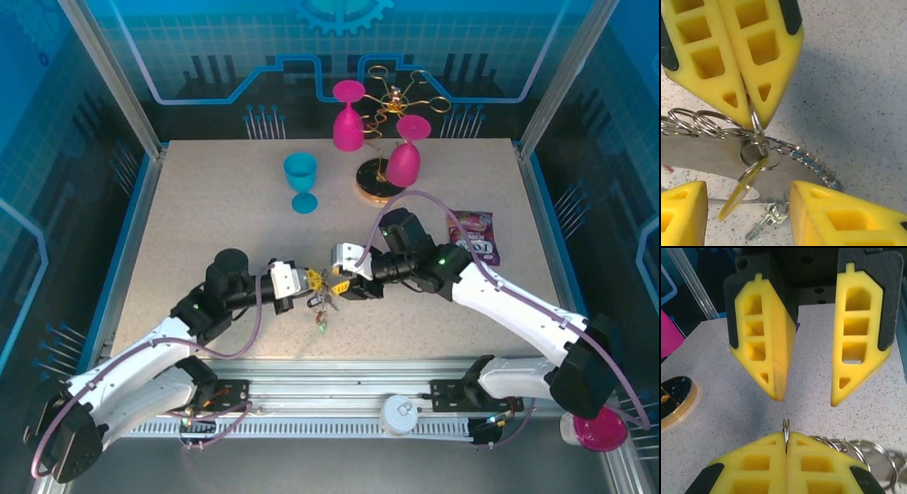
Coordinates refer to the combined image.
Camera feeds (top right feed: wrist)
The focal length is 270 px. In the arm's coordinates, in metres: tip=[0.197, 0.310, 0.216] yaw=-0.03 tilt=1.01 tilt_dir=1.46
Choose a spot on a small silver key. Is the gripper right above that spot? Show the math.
Small silver key: pixel (768, 223)
Spot straight below the gripper: (724, 237)
Gap right in the image ≈ 0.045 m
Gap up in the image ≈ 0.013 m
Image right, in the arm's axes = (cos(yaw), sin(yaw)) = (cos(-0.03), sin(-0.03)) = (1.000, -0.030)
Image up, in the arm's axes = (-sin(yaw), cos(yaw)) = (0.030, 1.000)
Move = gap right · image right + gap up · image up = 0.045 · (1.000, -0.030) + 0.013 · (0.030, 1.000) = (0.045, 0.012) m
Target = tip + move = (0.197, 0.310) + (0.045, 0.012) = (0.242, 0.322) m
Distance to move = √(0.045² + 0.012²) = 0.047 m
Lined up (within 0.02 m)? 0.047 ≥ 0.02, so no
